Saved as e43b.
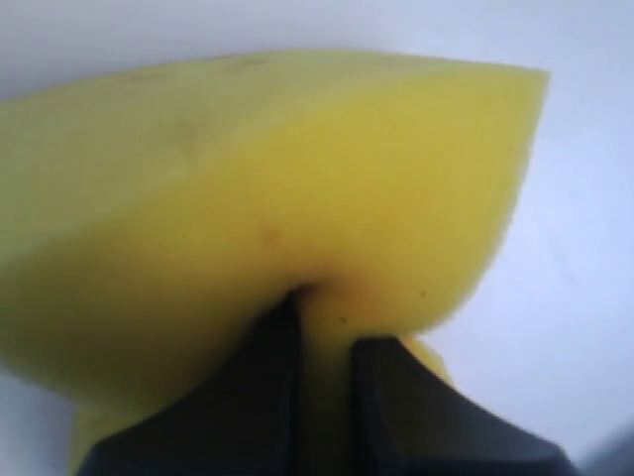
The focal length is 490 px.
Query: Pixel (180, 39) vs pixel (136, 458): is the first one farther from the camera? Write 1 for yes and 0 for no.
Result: 1
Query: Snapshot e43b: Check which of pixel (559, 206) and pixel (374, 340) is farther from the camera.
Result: pixel (559, 206)
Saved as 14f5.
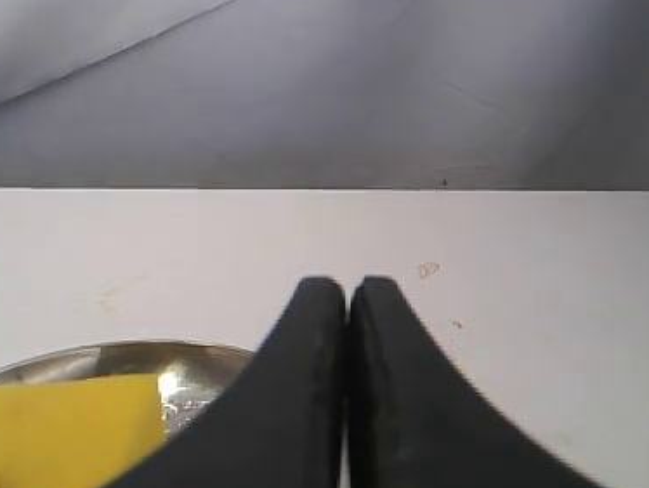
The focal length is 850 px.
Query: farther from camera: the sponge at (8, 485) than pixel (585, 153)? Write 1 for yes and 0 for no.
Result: 0
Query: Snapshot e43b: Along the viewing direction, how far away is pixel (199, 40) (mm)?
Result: 117 mm
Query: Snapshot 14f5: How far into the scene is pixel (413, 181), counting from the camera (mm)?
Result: 993 mm
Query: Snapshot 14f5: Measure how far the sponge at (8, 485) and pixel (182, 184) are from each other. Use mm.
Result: 682 mm
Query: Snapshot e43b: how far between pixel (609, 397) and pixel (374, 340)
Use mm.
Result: 92 mm
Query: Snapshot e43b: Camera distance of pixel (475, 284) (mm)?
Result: 133 mm
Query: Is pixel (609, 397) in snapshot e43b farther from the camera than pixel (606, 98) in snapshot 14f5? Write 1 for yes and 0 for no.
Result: 0
